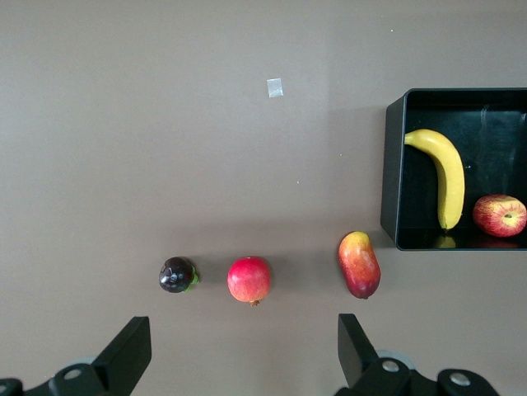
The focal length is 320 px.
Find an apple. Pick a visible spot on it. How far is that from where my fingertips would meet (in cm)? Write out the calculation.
Where the fingertips would meet: pixel (246, 322), depth ≈ 16.4 cm
Apple: pixel (498, 214), depth ≈ 51.5 cm
Forward = object depth − fingertip depth = 51.5 − 16.4 = 35.1 cm
Right of the fingertips ≈ 38.9 cm
Down from the fingertips ≈ -4.2 cm
Total distance = √(forward² + right² + down²) = √(35.1² + 38.9² + (-4.2)²) = 52.6 cm
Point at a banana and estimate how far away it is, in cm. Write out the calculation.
Position in the image: (426, 140)
Edges: (423, 129), (460, 215)
Size in pixels = √((460 − 423)² + (215 − 129)²) = 94 px
Actual size ≈ 16.3 cm
Depth = focal length × actual size / size in pixels = 320 × 16.3 / 94 = 55.5 cm
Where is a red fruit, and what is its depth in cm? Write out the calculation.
Position in the image: (249, 276)
Edges: (248, 256), (248, 302)
Size in pixels = 302 − 256 = 46 px
Actual size ≈ 7.7 cm
Depth = focal length × actual size / size in pixels = 320 × 7.7 / 46 = 53.6 cm
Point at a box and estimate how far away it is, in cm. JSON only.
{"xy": [483, 120], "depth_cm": 55.2}
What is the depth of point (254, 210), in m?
0.58
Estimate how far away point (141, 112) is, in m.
0.56
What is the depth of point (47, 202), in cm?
58.8
